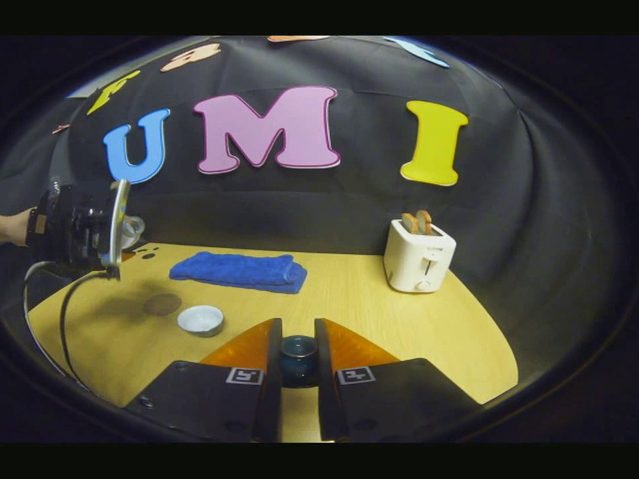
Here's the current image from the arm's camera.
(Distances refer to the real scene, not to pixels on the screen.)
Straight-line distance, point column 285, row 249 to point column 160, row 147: 54.2 centimeters.
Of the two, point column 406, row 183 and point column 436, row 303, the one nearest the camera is point column 436, row 303.
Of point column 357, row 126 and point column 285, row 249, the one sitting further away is point column 285, row 249.
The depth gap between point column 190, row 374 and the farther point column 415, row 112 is 36.2 centimeters.
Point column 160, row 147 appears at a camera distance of 44.5 centimeters.
